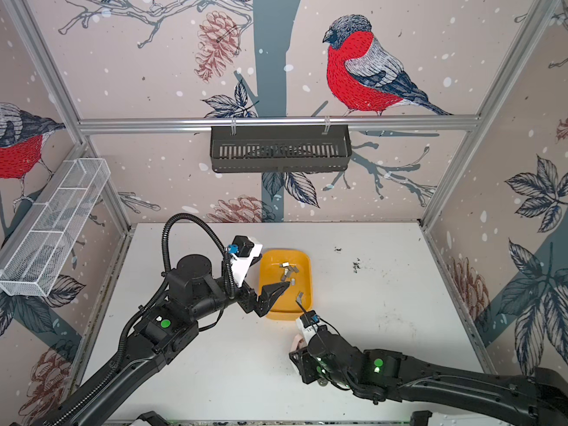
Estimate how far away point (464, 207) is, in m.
1.056
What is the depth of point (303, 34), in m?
0.802
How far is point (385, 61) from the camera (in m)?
0.848
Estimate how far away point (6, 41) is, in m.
0.718
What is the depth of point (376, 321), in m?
0.970
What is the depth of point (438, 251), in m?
1.197
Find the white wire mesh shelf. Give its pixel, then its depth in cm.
(80, 179), 92.9 cm
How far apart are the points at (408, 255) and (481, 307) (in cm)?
27.6
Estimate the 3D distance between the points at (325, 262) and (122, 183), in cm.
77.5
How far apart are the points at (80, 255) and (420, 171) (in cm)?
115.5
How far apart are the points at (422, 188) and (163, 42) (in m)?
0.962
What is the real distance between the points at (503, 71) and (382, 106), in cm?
29.8
